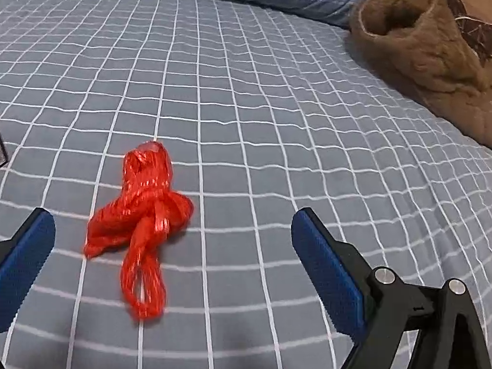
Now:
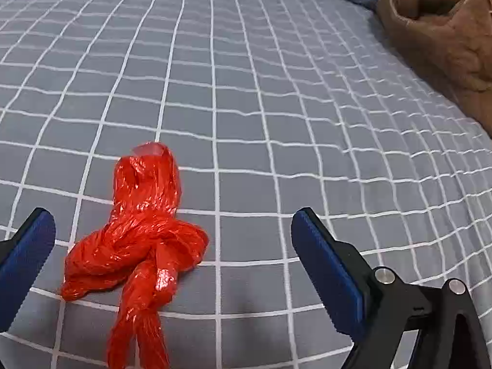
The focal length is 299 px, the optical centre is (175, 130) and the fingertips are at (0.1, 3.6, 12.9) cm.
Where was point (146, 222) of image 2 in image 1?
[147, 190]
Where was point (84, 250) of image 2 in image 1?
[102, 213]
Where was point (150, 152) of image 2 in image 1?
[149, 148]
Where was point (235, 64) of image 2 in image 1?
[217, 85]
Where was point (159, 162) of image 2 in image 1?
[156, 155]
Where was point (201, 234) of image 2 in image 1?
[188, 201]
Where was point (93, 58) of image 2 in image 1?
[100, 83]
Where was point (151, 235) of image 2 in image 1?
[151, 198]
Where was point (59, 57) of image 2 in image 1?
[73, 83]
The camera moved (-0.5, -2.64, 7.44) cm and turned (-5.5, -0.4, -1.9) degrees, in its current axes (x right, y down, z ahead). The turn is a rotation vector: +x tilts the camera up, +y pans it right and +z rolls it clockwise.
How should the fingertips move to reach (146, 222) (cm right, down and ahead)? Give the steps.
Match in image 1: (147, 190)
Lens distortion: small
With the camera's turn undone = (147, 190) rotated by (5.5, 0.4, 1.9) degrees = (148, 160)
Parallax in y = 160 - 222 = -62 px
Pixels from centre = 160 - 130 = 30 px
Depth = (focal length * move down - pixels from centre * move ahead) / parallax = (299 * (-2.64) - 30 * 7.44) / (-62) = (-789.36 - 223.2) / (-62) = -1012.56 / (-62) = 16.3 cm
Right of the camera: about -1.7 cm
Down from the camera: about 5.2 cm
From the fingertips = (right, down, depth) - fingertips = (-1.7, 5.2, 16.3) - (0.1, 3.6, 12.9) = (-1.8, 1.6, 3.4) cm
Between the fingers? no
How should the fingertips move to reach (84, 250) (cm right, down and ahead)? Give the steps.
Match in image 1: (102, 213)
Lens distortion: too large to triangulate
Depth: about 15.5 cm
Right of the camera: about -5.2 cm
Down from the camera: about 6.8 cm
From the fingertips = (right, down, depth) - fingertips = (-5.2, 6.8, 15.5) - (0.1, 3.6, 12.9) = (-5.3, 3.2, 2.6) cm
Between the fingers? no
